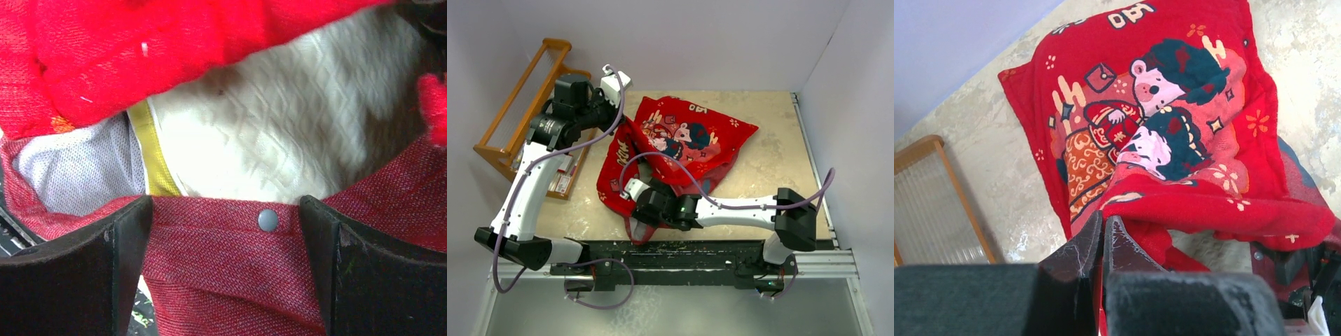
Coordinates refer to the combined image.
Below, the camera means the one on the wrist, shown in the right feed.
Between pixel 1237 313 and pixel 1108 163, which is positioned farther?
pixel 1108 163

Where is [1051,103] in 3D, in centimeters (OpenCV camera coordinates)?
(-11.8, -11.5, 46.4)

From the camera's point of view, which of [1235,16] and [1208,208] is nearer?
[1208,208]

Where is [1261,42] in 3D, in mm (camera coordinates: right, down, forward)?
(280, -254, 535)

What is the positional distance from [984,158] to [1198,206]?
47.4cm

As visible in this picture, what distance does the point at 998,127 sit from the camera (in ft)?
1.759

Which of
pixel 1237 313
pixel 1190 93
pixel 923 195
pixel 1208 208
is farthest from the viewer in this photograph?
pixel 923 195

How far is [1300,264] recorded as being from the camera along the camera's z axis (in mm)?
264

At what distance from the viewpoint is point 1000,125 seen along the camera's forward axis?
53.7 cm

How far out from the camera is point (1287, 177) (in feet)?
1.133

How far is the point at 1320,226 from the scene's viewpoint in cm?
25.9

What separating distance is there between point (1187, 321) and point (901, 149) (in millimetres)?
687

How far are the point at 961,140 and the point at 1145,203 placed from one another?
512 millimetres

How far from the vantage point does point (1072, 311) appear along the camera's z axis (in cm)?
5.2

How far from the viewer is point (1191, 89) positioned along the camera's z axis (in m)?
0.425

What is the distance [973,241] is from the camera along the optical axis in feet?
1.612

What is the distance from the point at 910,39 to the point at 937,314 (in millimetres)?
572
